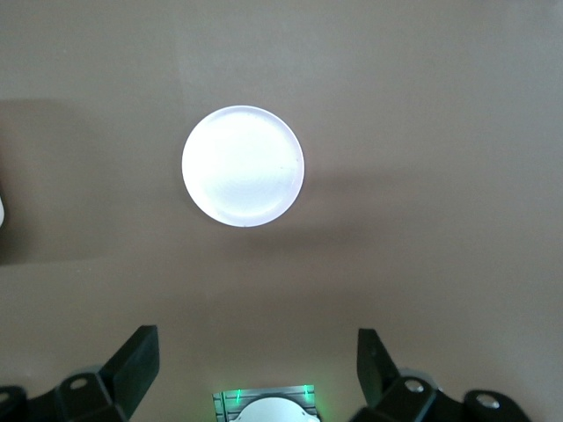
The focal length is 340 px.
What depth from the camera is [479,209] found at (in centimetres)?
56.1

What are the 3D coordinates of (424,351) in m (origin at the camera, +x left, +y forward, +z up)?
(-0.264, 0.636, -0.261)

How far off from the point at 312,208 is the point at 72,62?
41.6cm

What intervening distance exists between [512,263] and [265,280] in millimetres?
432

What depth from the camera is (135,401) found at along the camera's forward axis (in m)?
0.125

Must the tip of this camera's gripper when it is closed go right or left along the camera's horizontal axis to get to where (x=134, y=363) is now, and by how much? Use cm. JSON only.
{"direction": "left", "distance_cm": 4.5}

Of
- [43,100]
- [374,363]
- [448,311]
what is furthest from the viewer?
[448,311]

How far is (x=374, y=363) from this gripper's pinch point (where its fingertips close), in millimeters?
60

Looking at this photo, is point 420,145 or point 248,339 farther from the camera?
point 248,339

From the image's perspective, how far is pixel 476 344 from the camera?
63.4cm

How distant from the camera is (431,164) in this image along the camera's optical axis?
0.539 m

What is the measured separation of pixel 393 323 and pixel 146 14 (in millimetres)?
638

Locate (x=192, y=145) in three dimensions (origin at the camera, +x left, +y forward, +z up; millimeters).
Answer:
(138, 512, 101)

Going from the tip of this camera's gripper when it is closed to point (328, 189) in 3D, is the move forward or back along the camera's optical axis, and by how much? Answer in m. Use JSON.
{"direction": "forward", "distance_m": 0.383}

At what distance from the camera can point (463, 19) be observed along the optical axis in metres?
0.482

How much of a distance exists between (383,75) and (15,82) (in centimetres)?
53.9

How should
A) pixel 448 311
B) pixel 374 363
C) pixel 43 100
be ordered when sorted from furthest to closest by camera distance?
pixel 448 311 > pixel 43 100 > pixel 374 363

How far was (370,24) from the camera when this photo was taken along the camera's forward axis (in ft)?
1.580

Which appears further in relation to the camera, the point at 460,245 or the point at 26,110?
the point at 460,245

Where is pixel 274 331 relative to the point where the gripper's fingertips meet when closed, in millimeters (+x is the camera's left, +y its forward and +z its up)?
(6, 453, -155)

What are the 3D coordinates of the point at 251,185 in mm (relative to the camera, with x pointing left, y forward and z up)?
(52, 539, 42)

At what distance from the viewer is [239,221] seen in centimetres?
54.6

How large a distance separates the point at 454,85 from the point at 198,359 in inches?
24.99

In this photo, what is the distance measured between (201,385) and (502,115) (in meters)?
0.702

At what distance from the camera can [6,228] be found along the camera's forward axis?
0.554 meters

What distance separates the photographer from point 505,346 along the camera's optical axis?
2.087ft
